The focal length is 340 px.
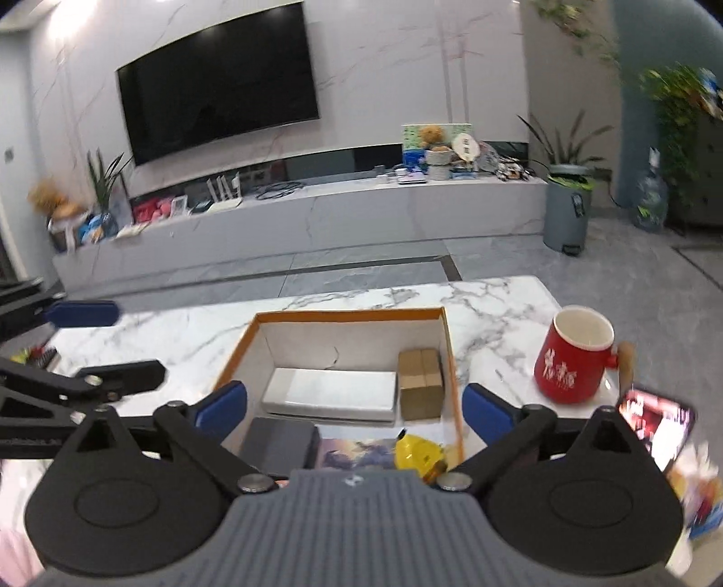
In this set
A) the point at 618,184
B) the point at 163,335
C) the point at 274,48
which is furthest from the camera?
the point at 618,184

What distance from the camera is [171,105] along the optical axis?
4.537 feet

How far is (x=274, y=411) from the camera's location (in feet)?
1.238

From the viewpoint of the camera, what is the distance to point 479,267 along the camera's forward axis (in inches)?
57.28

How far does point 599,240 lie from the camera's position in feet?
5.215

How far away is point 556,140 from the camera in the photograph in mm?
1608

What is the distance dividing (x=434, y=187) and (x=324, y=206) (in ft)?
1.836

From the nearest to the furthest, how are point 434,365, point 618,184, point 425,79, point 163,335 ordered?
point 434,365, point 163,335, point 425,79, point 618,184

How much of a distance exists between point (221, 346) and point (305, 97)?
1.400m

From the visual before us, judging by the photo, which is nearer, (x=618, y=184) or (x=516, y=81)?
(x=516, y=81)

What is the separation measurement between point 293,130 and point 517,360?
5.411ft

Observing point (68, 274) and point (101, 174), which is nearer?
point (101, 174)

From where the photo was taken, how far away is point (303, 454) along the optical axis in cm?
30.3

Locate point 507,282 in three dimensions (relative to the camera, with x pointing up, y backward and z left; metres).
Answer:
(0.047, -0.625, -0.296)

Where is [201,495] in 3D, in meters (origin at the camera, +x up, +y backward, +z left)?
(-0.036, -0.052, 0.030)

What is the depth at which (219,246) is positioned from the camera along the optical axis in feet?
5.729

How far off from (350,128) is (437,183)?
547 millimetres

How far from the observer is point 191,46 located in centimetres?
119.1

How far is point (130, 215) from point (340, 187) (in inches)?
55.73

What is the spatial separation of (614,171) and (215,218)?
2.562 meters

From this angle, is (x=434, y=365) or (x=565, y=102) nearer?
(x=434, y=365)

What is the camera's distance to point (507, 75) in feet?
4.638

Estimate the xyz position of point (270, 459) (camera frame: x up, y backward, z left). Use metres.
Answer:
(-0.151, -0.301, 0.086)
